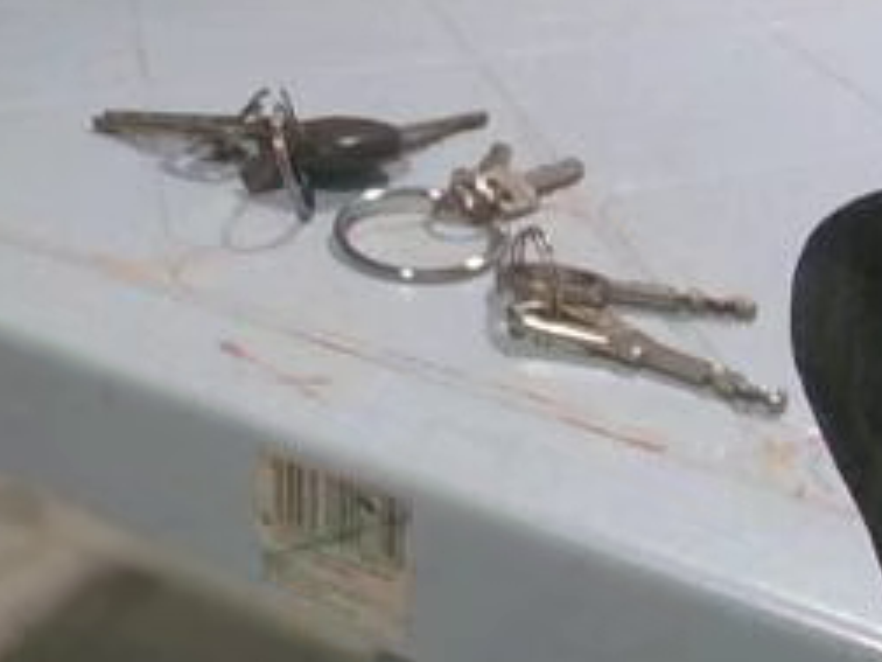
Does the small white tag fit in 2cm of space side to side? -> Nope
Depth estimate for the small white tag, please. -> 28.2cm
